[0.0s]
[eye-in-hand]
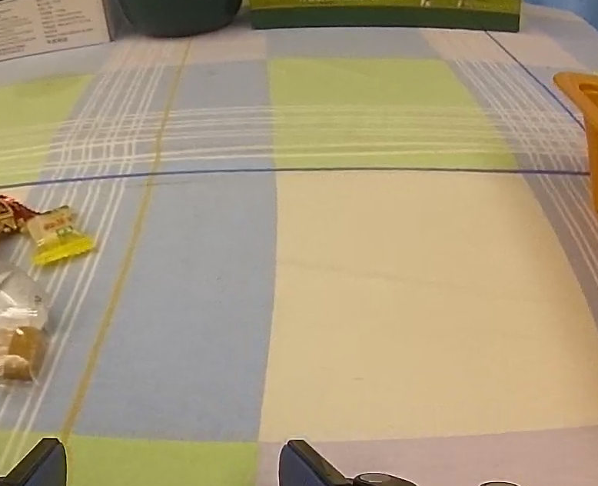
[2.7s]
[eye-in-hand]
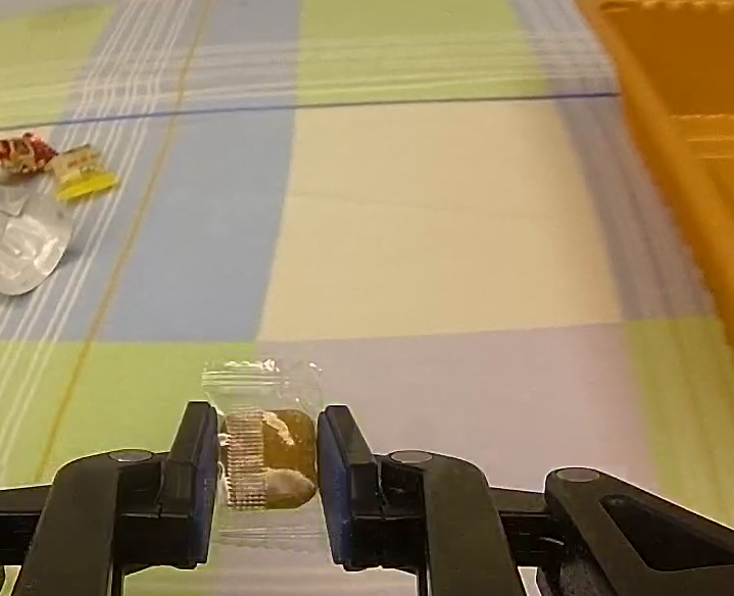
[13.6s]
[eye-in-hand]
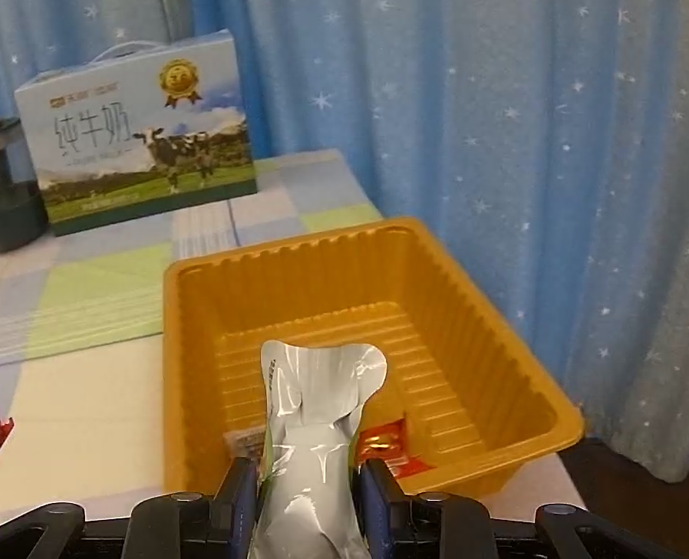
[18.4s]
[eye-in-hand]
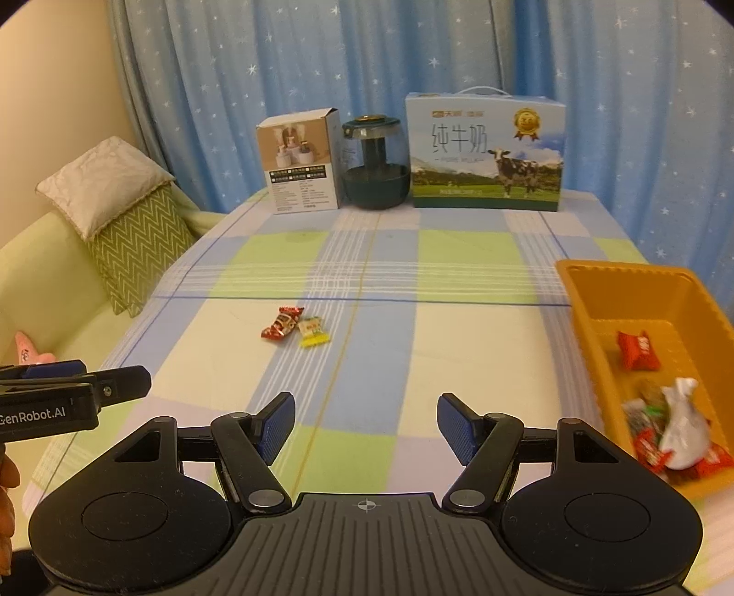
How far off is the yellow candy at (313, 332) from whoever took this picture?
about 14.5 inches
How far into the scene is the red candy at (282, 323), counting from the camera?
about 14.7 inches
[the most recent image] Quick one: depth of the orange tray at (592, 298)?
about 12.7 inches
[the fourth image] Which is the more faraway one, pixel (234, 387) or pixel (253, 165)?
pixel (253, 165)
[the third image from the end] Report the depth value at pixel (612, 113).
about 15.8 inches
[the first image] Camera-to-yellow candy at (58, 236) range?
about 10.4 inches
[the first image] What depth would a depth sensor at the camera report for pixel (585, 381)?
about 8.2 inches
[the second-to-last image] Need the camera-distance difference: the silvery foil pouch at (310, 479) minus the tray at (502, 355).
about -8.2 inches
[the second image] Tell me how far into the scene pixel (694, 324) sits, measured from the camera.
about 11.5 inches
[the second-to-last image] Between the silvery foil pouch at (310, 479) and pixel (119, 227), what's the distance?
about 24.4 inches
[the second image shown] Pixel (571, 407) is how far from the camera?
about 10.6 inches
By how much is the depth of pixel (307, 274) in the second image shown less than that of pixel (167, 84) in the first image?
3.9 inches
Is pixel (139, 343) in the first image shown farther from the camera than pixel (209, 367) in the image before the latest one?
no
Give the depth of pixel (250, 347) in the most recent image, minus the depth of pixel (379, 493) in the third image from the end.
10.8 inches
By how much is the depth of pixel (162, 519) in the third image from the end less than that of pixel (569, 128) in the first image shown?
10.9 inches
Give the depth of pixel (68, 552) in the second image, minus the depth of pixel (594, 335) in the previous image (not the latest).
-41.3 inches
